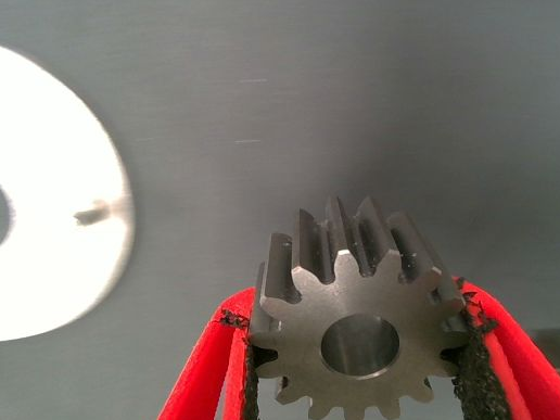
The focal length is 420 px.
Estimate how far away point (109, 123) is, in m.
0.17
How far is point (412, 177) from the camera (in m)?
0.18
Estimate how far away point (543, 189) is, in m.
0.19
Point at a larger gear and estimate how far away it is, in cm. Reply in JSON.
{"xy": [359, 303], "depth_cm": 7.4}
